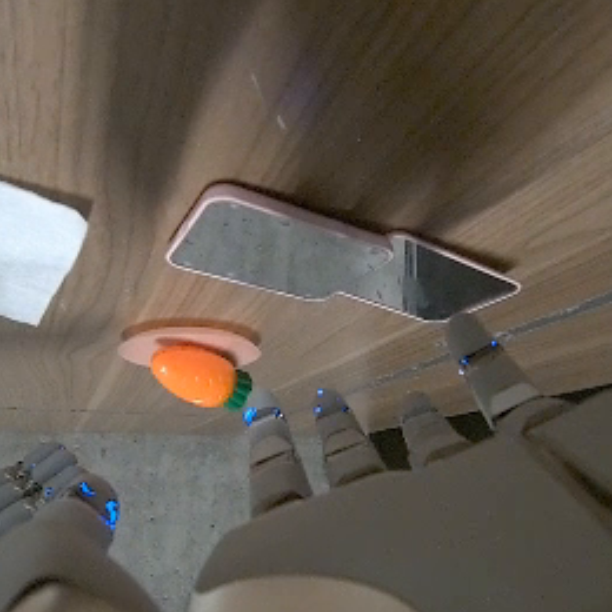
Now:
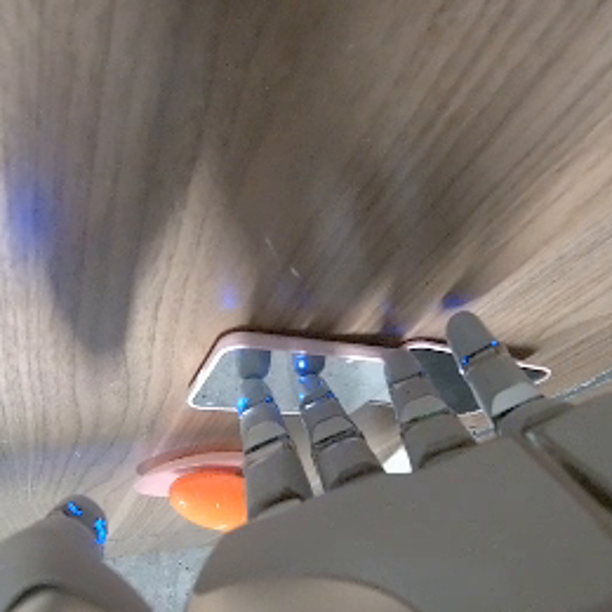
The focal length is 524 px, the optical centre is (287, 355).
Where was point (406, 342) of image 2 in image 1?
[391, 231]
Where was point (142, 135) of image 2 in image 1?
out of view
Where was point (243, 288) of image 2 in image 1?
[227, 133]
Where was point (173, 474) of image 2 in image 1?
[156, 343]
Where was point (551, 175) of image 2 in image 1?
[552, 42]
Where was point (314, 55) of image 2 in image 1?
out of view
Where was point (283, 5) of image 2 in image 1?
out of view
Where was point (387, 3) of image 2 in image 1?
out of view
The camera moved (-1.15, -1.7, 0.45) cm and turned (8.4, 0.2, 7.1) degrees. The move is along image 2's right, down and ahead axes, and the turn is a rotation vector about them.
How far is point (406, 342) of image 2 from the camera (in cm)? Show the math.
Match in image 1: (391, 231)
Lens distortion: small, but non-square pixels can throw off triangulation
Depth by eye ~ 21.3 cm
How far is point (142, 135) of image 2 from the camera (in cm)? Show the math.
Match in image 1: out of view, so can't triangulate
Depth by eye ~ 10.6 cm
